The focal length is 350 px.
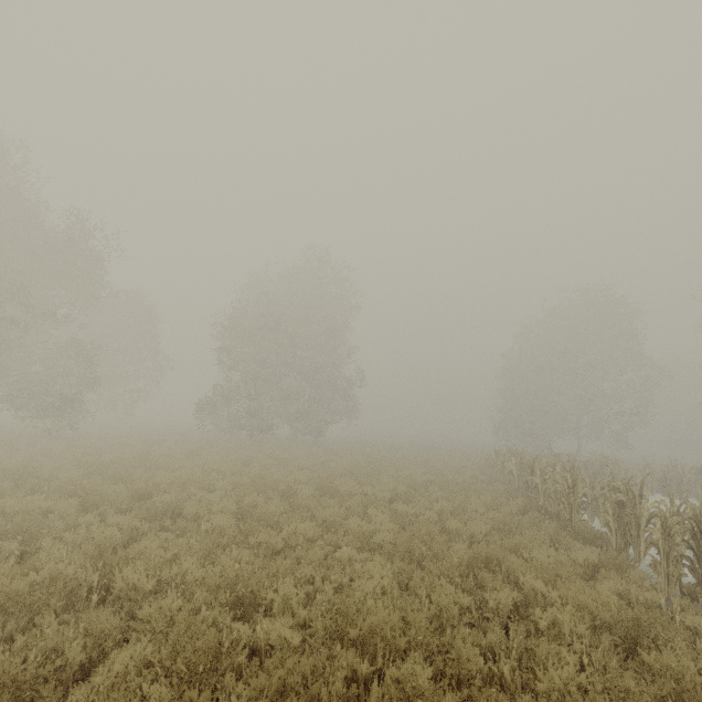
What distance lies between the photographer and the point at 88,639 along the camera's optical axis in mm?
3650

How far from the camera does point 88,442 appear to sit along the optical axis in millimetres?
21408

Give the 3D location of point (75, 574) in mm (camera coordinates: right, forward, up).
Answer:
(-3821, 4912, -3108)

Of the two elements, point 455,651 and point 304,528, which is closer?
point 455,651

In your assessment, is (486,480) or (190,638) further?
(486,480)

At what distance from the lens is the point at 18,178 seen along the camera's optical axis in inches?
852

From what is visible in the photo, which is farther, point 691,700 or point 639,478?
point 639,478

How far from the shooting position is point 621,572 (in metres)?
6.72

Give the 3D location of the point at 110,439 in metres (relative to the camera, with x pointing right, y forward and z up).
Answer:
(-13.93, 20.54, -5.18)

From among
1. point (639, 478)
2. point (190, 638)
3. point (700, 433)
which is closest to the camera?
point (190, 638)

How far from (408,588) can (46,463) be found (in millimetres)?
13992

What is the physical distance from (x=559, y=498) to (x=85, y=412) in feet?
79.6

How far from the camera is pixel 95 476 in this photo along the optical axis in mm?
11610

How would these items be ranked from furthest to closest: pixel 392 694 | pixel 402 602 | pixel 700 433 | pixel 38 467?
pixel 700 433 > pixel 38 467 > pixel 402 602 > pixel 392 694

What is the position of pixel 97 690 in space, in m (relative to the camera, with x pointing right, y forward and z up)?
(-2.32, 3.24, -3.12)

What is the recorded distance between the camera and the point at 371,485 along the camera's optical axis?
1286cm

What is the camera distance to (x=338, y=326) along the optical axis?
109 ft

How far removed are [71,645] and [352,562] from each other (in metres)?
4.06

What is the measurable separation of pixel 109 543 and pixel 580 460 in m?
23.5

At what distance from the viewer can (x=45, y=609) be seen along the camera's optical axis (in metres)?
4.38
